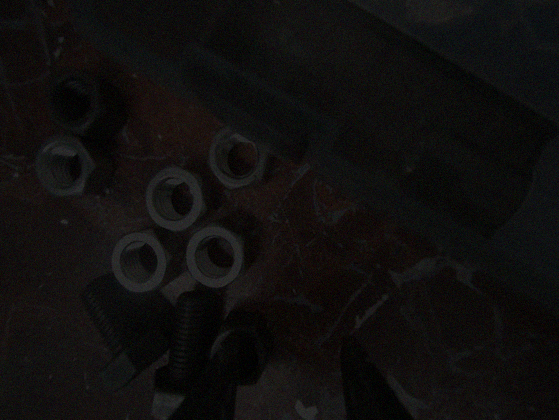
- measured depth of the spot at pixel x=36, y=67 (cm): 11.3
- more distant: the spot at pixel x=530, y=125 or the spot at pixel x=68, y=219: spot at pixel x=68, y=219
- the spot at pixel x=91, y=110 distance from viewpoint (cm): 9.7
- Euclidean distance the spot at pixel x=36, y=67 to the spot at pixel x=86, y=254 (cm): 8.4
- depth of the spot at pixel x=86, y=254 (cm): 11.4
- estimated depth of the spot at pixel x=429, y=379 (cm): 10.2
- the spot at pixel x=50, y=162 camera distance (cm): 10.4
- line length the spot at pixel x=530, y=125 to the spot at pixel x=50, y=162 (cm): 19.8
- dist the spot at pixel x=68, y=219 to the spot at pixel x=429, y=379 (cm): 17.9
